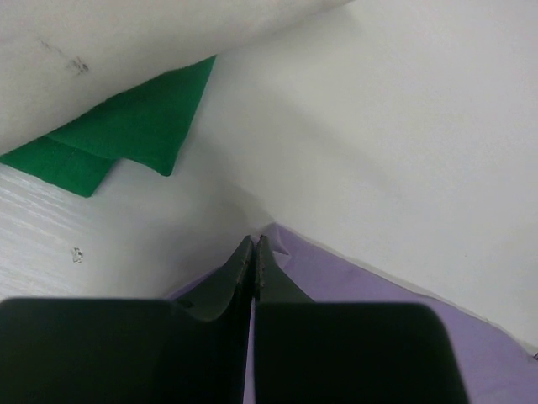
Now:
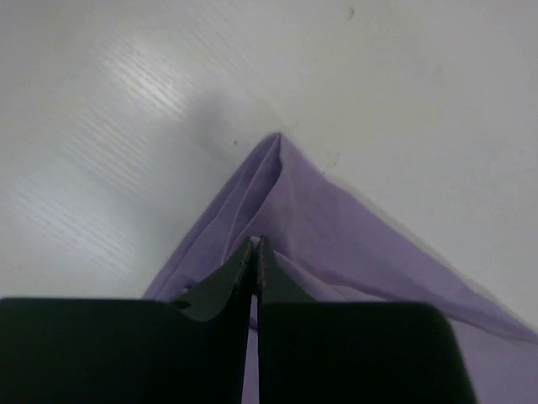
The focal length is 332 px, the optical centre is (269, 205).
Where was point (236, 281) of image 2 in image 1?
on the gripper
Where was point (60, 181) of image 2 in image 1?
out of view
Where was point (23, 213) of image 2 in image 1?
out of view
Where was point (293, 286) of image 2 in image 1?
on the gripper
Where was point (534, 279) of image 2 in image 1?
out of view
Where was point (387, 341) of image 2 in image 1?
on the gripper
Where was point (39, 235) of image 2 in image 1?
out of view
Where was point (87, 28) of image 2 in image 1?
out of view
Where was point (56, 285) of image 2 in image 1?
out of view
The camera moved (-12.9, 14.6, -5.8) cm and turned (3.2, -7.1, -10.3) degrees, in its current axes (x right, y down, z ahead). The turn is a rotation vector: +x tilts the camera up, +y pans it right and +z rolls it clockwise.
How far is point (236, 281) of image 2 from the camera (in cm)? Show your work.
Same point in image 1: it moves with the camera, so can't triangulate
Estimated depth ≈ 9.5 cm
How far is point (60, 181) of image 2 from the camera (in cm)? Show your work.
Same point in image 1: out of view, so can't triangulate
Estimated depth ≈ 20.3 cm
